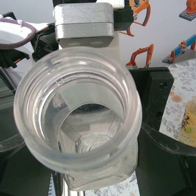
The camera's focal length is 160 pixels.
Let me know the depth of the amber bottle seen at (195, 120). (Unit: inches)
16.5 in
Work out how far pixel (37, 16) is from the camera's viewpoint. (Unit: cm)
64.3 cm
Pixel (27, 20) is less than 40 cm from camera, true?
No
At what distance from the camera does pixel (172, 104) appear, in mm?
657 mm
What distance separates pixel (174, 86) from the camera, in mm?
722 mm
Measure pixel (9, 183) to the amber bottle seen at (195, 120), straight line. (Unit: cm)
45.7 cm
